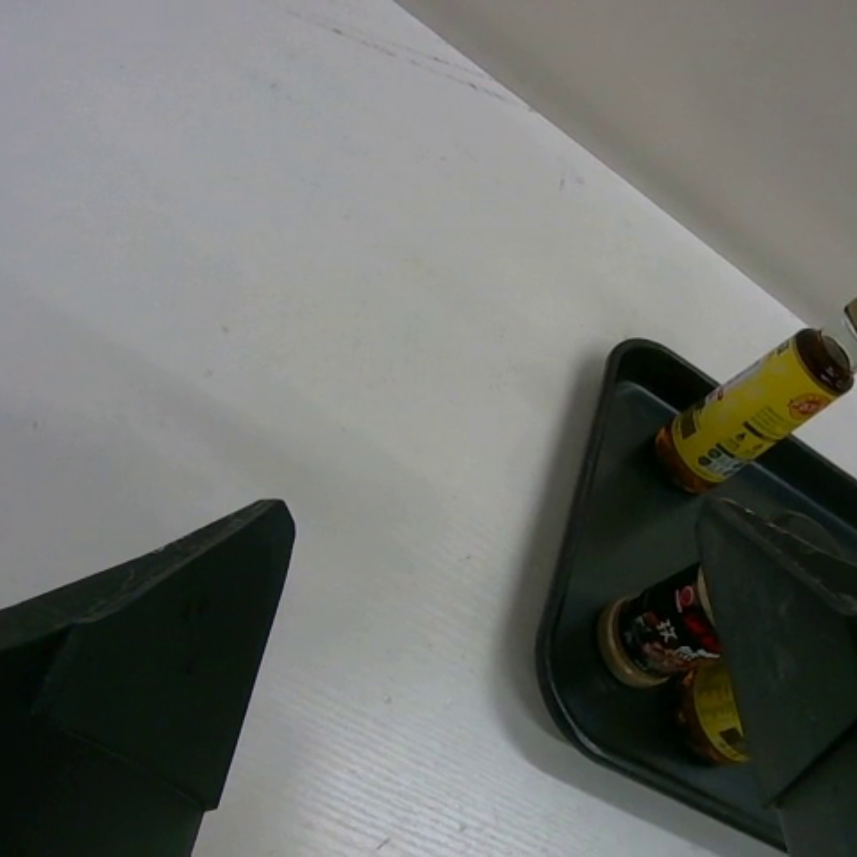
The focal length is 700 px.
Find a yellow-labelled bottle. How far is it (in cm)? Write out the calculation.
Position in the image: (802, 375)
Opposite edges: (774, 350), (818, 411)
Apparent span = √((818 - 774)² + (411 - 350)²) = 75 px
Actual span ≈ 3.5 cm
Depth = focal length × actual span / apparent span = 700 × 3.5 / 75 = 32.7 cm
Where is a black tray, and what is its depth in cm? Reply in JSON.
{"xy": [631, 525], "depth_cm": 35.8}
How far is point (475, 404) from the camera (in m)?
0.346
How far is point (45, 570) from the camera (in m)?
0.216
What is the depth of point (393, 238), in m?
0.376
